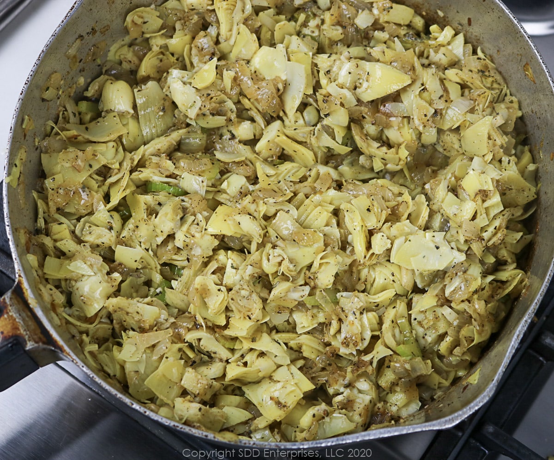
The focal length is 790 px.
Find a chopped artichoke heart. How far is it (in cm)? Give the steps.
Position in the image: (424, 252)
Edge pixels: (390, 249), (465, 254)
Size in pixels = √((465 − 390)² + (254 − 249)²) = 75 px
True size ≈ 3.9 cm
Depth = focal length × true size ÷ size in pixels = 790 × 3.9 ÷ 75 = 41.1 cm
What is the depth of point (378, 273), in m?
0.42
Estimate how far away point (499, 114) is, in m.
0.43
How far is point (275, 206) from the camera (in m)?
0.43
